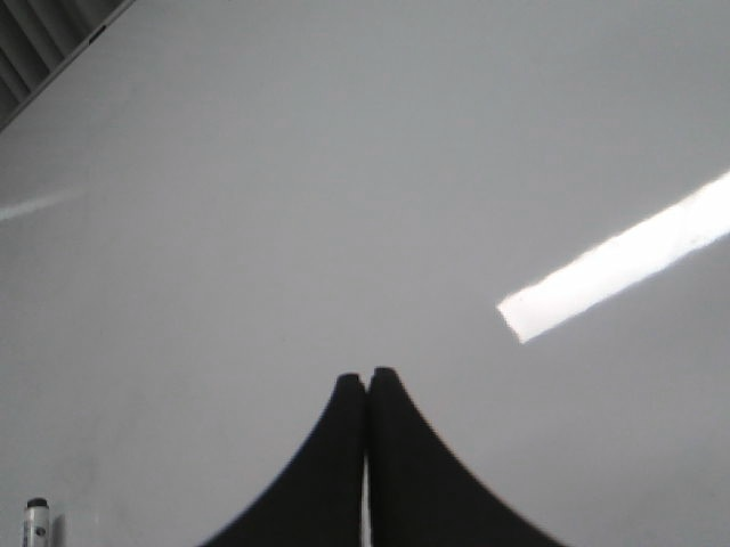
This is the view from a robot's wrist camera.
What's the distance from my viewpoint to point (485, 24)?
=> 36.7 cm
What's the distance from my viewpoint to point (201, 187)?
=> 48.7 cm
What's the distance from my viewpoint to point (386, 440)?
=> 8.8 cm
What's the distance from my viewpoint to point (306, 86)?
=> 45.7 cm
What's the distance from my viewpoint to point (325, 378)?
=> 32.6 cm
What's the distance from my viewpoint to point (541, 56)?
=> 33.0 cm
